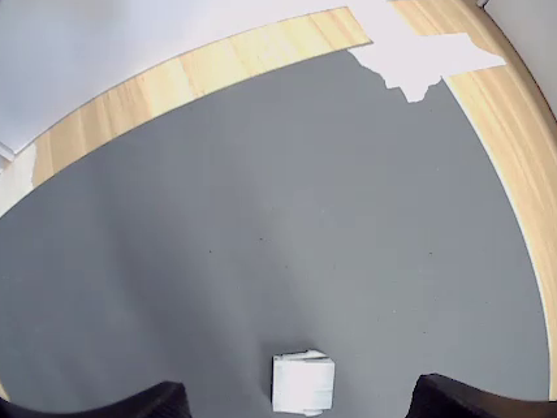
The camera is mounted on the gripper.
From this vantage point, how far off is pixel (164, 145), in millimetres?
~160 millimetres
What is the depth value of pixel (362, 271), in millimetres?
~152 millimetres
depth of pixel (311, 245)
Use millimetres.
~154 millimetres
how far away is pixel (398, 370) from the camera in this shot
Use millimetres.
~142 millimetres
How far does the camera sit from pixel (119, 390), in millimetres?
~131 millimetres
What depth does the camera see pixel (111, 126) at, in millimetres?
~162 millimetres
